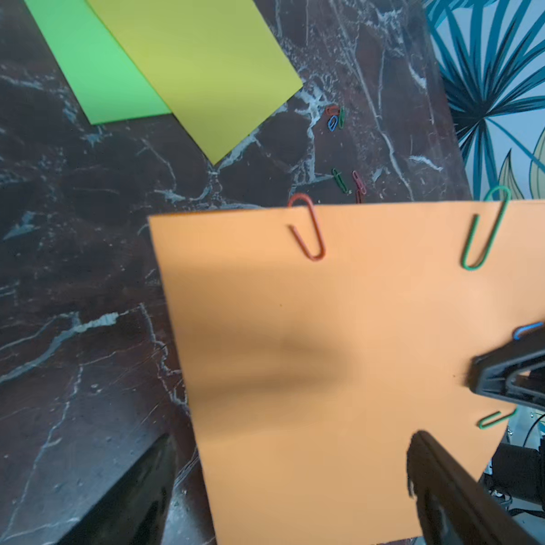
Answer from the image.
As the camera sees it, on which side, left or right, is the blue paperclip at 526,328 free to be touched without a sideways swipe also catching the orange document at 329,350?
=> right
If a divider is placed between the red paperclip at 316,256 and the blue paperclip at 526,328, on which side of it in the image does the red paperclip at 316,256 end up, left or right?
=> left
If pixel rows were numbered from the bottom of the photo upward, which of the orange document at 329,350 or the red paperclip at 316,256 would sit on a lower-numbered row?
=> the orange document
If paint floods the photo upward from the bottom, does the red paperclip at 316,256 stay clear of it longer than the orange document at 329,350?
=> yes
